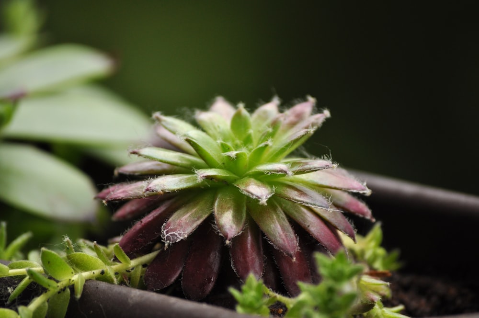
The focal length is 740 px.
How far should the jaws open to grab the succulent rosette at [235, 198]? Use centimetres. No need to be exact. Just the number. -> 5
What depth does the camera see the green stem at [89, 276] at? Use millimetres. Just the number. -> 130
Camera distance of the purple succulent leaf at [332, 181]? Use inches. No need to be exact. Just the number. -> 6
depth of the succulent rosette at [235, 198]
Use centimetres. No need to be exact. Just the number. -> 14
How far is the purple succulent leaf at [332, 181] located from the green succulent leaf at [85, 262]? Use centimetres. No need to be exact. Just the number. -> 5
